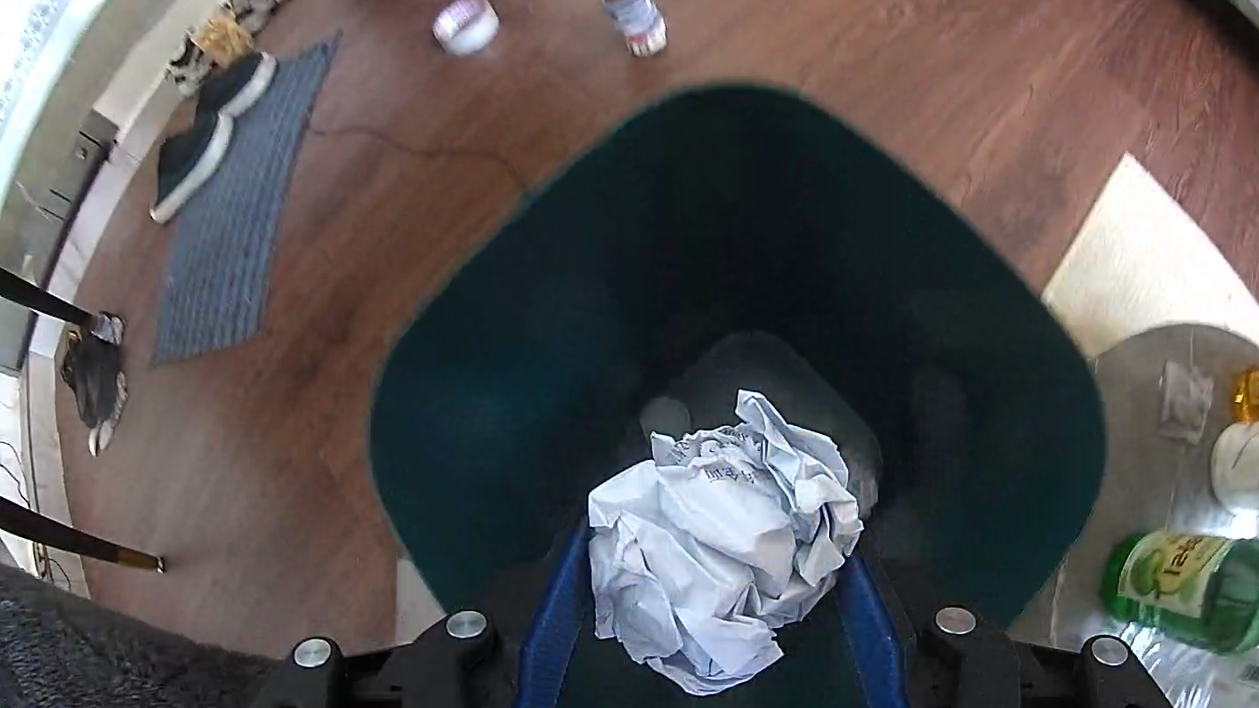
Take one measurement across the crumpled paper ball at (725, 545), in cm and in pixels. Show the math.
Physical size ≈ 4.5 cm
Edges: (626, 469), (811, 612)
Size in the image = √((811 − 626)² + (612 − 469)²) = 234 px
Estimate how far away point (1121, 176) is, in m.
0.45
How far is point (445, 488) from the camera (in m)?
0.20
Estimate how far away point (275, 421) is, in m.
0.51
